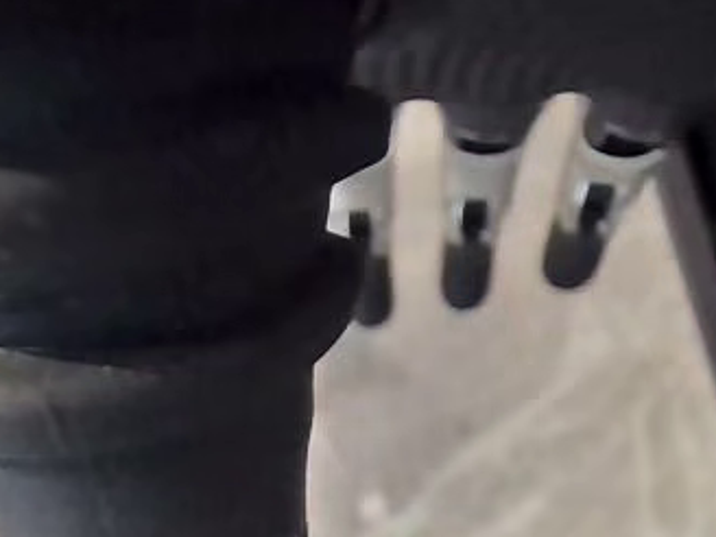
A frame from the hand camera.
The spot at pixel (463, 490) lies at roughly 8 inches from the camera.
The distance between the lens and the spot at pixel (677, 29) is 3 inches.
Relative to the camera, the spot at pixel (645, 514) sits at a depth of 8 inches.
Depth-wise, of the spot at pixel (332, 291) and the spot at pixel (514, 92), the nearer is the spot at pixel (332, 291).
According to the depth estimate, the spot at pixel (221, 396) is 2 inches from the camera.
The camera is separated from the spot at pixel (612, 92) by 4 inches.
